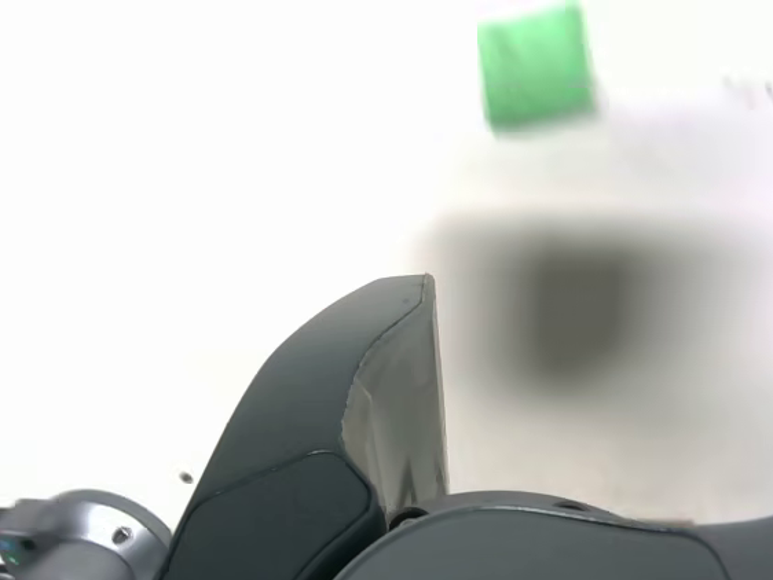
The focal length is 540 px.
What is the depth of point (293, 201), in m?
0.267
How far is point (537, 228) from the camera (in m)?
0.262
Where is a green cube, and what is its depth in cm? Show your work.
Position in the image: (535, 66)
Endpoints: (482, 75), (589, 58)
Span in the image = sqrt((589 - 482)^2 + (75 - 58)^2) = 108 px
Real span ≈ 4.6 cm
Distance from the camera = focal length * real span / span in the image = 540 * 4.6 / 108 = 23.0 cm
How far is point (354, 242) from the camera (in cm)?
27.3
